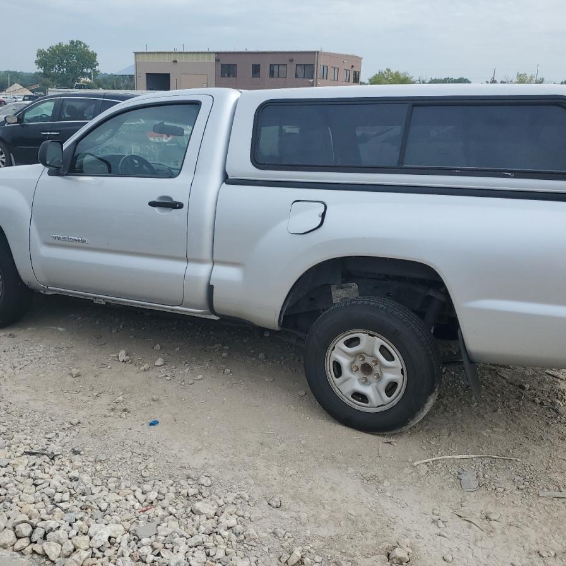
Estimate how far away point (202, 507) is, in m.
3.002
